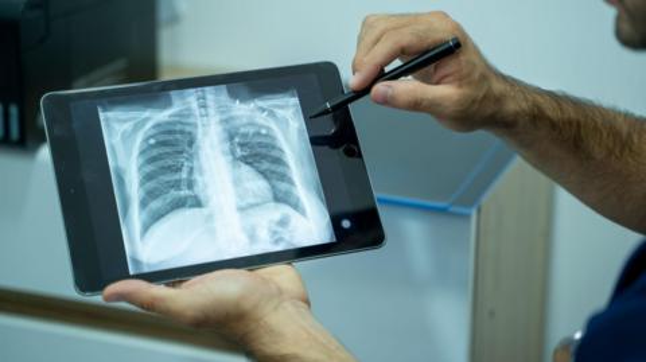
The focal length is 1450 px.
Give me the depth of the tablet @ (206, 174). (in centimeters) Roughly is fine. around 96 cm
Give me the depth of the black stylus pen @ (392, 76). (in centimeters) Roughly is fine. around 97 cm
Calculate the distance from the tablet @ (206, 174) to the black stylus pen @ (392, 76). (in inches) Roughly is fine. around 6 in
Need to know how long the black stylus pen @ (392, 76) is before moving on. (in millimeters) around 112 mm
